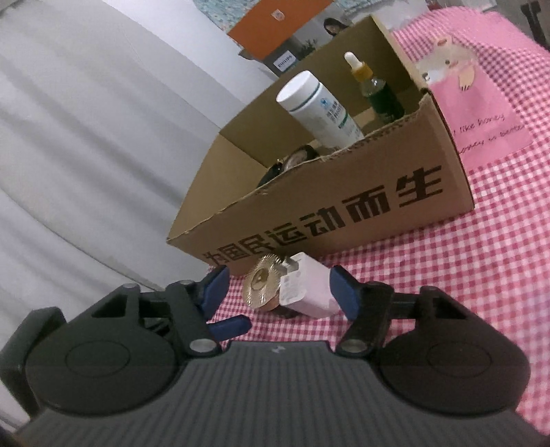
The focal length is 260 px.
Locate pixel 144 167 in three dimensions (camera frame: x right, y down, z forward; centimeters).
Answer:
(-68.9, -23.0, 115.1)

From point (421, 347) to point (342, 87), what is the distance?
0.325m

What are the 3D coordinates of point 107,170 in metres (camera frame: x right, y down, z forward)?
(-0.830, -0.203, 1.013)

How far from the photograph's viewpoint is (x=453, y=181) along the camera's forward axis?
0.133 meters

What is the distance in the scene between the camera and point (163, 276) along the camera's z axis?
3.605ft

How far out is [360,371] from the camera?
1.88 inches

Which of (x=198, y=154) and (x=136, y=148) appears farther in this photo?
(x=198, y=154)

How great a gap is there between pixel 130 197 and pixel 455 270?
1.262 metres

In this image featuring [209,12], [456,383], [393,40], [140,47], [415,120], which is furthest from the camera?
[209,12]

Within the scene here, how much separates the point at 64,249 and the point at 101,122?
657 mm

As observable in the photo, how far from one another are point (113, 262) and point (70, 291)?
0.813 ft

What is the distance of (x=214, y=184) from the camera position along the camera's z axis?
372 millimetres

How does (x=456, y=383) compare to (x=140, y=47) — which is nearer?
(x=456, y=383)

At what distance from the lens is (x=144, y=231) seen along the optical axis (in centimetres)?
109.4

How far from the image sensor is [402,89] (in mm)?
280

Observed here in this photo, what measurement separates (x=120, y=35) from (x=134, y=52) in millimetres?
160

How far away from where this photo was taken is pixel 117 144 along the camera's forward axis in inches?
41.77

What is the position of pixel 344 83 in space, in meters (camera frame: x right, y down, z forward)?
(0.084, -0.170, 0.298)

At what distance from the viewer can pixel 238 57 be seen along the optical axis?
5.006 ft

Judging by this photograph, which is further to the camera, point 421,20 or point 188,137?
point 188,137

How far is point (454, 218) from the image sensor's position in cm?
16.4

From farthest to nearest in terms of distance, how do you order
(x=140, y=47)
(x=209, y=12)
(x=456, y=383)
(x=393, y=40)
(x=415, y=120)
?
(x=209, y=12) → (x=140, y=47) → (x=393, y=40) → (x=415, y=120) → (x=456, y=383)

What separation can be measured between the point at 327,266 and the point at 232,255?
0.353ft
